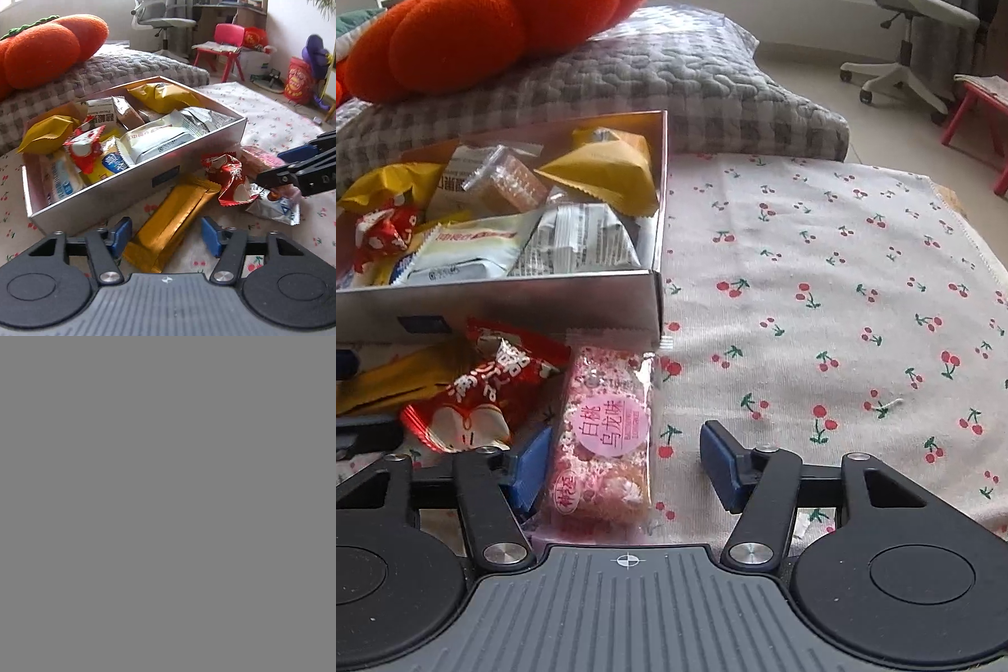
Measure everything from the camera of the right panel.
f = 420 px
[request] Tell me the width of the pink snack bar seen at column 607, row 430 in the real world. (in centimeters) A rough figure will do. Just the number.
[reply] 3
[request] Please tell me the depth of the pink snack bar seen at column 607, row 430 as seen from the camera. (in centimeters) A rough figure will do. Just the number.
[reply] 13
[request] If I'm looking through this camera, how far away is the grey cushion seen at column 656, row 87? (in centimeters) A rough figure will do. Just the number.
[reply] 32
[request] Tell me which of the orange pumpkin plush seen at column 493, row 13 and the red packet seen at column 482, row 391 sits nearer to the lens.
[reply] red packet
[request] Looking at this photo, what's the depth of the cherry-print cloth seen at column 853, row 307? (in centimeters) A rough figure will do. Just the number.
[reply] 21
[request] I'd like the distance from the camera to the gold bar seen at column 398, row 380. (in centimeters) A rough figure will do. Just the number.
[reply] 19
